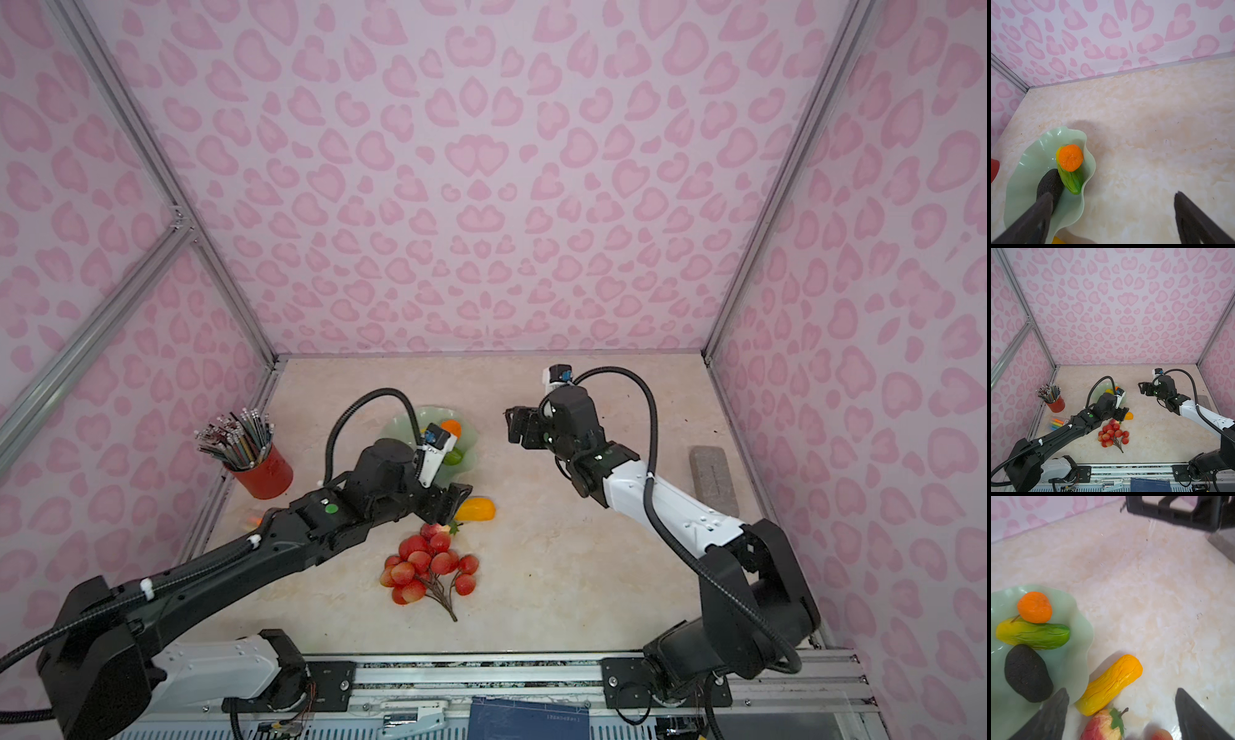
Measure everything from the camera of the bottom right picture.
> Measure the sideways offset of the strawberry @ x=1101, y=726 from the jaws. In m, please.
left by 0.024 metres
> What is the remaining forward travel for the fingers to reach the strawberry @ x=1101, y=726 in m?
0.040 metres
